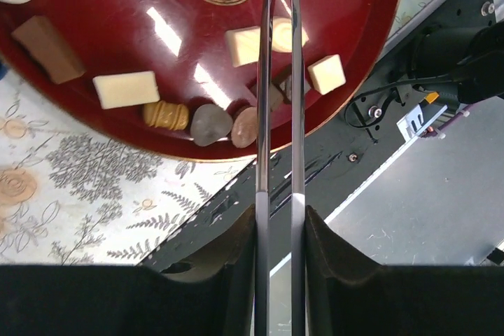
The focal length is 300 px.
Should a person facing the camera turn right to look at the round red plate at x=143, y=35?
Options: yes | no
yes
To centre the round red plate at x=143, y=35 in a zoomed-in view, which direction should the image itself be dragged, left or right?
Options: right | left
right
